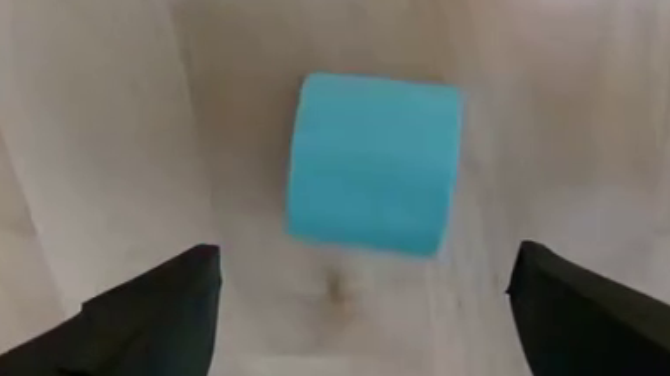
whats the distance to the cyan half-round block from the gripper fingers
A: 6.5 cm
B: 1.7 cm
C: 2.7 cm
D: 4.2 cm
C
